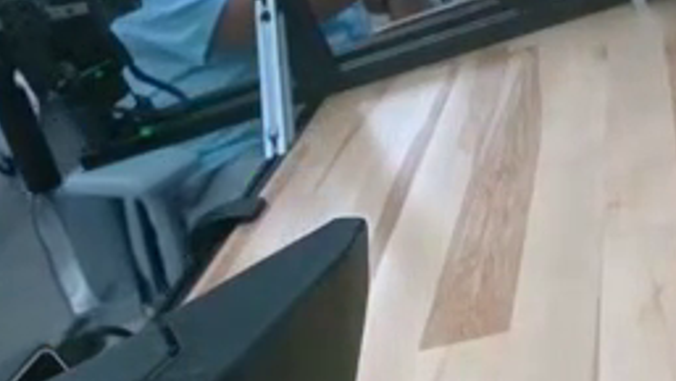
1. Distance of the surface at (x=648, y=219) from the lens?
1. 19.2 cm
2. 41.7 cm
2.
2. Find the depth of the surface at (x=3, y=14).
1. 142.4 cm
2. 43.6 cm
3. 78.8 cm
3.
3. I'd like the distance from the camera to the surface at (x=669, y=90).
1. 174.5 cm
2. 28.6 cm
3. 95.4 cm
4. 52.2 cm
4.
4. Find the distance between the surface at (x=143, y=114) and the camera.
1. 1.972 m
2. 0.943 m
2.
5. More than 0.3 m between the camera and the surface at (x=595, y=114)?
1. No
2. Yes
2.
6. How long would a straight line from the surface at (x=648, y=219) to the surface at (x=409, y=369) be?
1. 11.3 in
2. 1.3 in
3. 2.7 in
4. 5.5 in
4.
